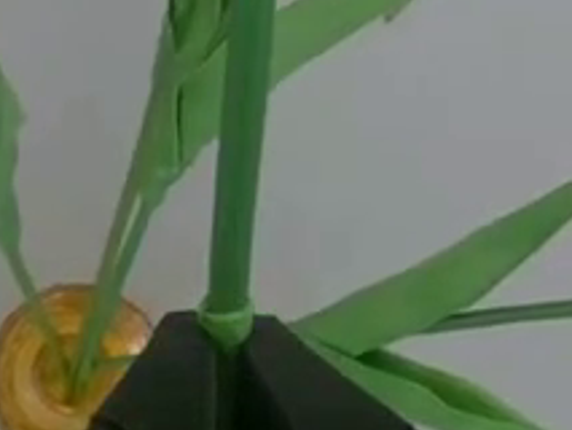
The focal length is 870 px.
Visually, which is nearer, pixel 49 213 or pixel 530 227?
pixel 530 227

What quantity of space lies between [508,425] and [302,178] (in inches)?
8.94

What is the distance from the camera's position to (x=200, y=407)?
7.8 cm

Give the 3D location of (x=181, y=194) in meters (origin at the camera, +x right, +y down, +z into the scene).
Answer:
(-0.054, -0.010, 0.435)

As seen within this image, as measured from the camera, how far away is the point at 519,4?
0.481 m

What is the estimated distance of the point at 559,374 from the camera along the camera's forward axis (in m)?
0.445

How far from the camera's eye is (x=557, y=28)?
481 mm

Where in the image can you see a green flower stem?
(243, 33)

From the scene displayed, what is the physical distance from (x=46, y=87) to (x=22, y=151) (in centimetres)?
3.7

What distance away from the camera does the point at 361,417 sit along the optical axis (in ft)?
0.258

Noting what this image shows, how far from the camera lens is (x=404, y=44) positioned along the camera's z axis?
46.8cm

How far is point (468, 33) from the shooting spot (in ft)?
1.554

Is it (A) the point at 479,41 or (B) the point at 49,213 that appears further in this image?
(A) the point at 479,41

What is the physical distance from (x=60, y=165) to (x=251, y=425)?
1.182 ft

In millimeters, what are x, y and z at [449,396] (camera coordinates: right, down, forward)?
(42, 48, 240)

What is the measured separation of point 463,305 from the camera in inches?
8.65

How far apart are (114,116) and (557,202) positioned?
0.279 m
